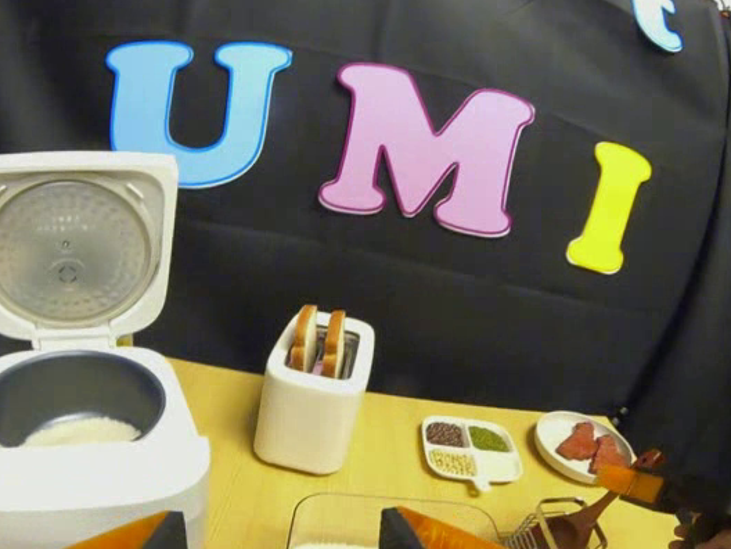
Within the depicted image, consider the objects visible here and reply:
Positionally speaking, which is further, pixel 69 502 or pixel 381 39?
pixel 381 39

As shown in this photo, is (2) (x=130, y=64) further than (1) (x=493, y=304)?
No

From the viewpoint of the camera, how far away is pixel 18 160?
32.3 centimetres

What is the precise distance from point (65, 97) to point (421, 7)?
2.172 feet

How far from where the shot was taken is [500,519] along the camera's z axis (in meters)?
0.489

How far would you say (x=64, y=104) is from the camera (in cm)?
62.0

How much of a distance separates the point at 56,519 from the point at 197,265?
0.593 metres

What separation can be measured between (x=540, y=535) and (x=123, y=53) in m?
1.011

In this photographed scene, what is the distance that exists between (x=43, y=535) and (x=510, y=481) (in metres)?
0.588

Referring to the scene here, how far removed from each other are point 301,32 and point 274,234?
411 mm

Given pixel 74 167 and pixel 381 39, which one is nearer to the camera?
pixel 74 167

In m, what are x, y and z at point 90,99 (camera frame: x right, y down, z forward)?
(-0.469, -0.379, 0.629)

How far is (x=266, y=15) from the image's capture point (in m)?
0.632

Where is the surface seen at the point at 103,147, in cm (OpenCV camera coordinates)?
(-45.1, -27.3, 66.1)

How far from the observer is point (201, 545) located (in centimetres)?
31.0

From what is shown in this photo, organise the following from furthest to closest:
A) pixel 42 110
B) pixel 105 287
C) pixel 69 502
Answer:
pixel 42 110
pixel 105 287
pixel 69 502

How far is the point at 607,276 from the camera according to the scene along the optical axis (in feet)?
2.696

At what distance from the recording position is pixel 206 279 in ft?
2.455

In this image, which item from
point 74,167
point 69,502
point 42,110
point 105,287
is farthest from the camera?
point 42,110

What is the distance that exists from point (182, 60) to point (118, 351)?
22.22 inches

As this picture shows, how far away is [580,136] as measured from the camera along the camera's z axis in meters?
0.725

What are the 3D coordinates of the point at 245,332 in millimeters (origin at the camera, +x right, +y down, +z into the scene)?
(-219, 119, 783)

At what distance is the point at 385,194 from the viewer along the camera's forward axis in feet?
2.451
